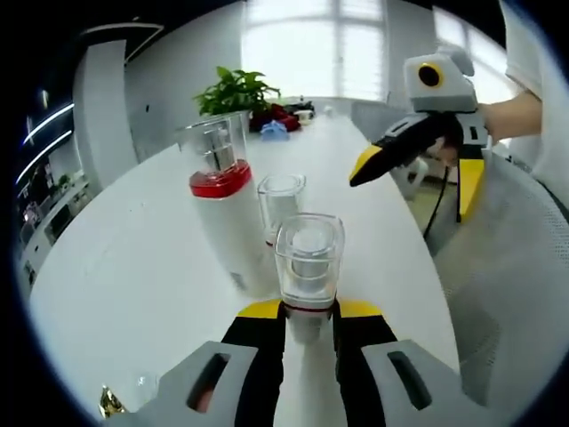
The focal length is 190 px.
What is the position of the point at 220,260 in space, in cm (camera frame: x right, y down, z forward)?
(-7.4, 3.6, 15.3)

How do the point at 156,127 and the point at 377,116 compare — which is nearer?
the point at 377,116

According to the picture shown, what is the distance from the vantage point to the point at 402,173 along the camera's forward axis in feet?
4.20

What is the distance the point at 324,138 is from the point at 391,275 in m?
0.65

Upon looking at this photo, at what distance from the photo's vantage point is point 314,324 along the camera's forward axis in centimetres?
9.9

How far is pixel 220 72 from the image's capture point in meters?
0.65

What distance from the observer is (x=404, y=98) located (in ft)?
5.41

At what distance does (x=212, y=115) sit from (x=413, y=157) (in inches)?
33.58

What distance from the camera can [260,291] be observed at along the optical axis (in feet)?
0.56

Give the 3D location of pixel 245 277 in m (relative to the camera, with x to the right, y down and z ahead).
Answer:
(-0.050, 0.051, 0.154)

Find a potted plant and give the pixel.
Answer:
(233, 93)

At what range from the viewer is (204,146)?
0.09 m

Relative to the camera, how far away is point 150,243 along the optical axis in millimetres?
239

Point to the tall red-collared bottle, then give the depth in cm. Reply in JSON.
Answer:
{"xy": [227, 209], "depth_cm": 11.1}

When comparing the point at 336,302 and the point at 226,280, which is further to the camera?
the point at 226,280

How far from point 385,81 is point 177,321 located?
2.45 m

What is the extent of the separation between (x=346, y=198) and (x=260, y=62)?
2247 millimetres

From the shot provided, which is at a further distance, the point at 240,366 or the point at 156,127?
the point at 156,127

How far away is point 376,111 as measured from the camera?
1.22 metres

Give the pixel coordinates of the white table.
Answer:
[133, 267]

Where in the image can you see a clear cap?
(308, 260)
